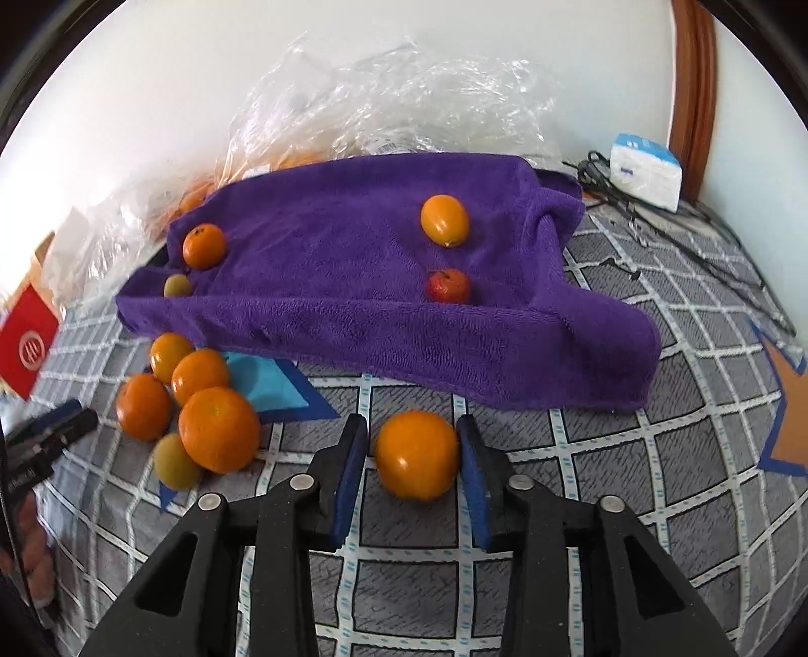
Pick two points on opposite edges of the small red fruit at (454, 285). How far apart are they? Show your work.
Real span ~ 2.2 cm
Opposite edges: (427, 284), (470, 287)
Span in pixels = sqrt((470 - 427)**2 + (287 - 284)**2) = 43 px
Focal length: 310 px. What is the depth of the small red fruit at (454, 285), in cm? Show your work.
Depth = focal length * real span / span in pixels = 310 * 2.2 / 43 = 15.9 cm
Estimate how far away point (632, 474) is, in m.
0.096
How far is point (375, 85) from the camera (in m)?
0.282
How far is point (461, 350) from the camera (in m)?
0.122
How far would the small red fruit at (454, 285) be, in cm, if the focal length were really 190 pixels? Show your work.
Depth = focal length * real span / span in pixels = 190 * 2.2 / 43 = 9.7 cm
